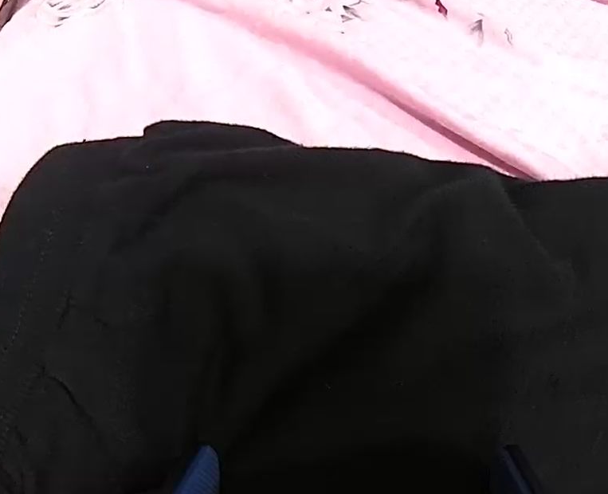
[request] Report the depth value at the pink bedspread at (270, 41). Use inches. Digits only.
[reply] 9.0
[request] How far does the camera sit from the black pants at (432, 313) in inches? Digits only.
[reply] 4.6
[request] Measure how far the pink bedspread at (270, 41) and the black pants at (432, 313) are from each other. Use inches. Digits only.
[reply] 6.6
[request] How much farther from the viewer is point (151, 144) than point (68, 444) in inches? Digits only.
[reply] 1.8
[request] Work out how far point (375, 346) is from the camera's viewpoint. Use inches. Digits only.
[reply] 4.5
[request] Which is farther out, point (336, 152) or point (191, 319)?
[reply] point (336, 152)
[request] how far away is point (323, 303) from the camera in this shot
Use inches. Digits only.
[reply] 4.6
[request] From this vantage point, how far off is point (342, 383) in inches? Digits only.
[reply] 4.4
